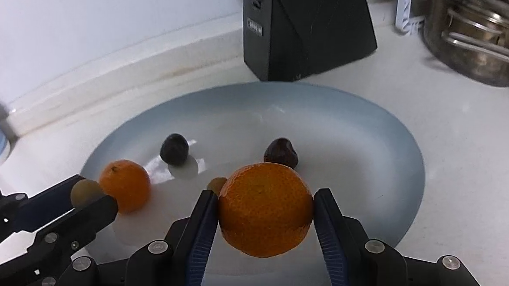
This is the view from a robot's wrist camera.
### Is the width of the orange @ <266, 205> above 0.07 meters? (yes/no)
no

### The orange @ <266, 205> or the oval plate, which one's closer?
the orange

